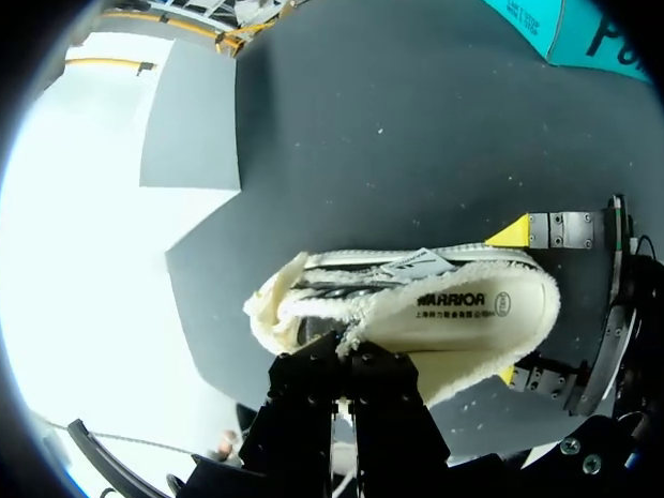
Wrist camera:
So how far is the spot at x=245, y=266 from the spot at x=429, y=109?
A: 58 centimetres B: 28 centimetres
B
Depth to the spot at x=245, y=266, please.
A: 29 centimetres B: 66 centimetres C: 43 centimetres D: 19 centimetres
A
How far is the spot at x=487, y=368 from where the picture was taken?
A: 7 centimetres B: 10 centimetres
B
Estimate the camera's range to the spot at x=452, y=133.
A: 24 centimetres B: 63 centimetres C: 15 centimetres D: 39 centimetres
C
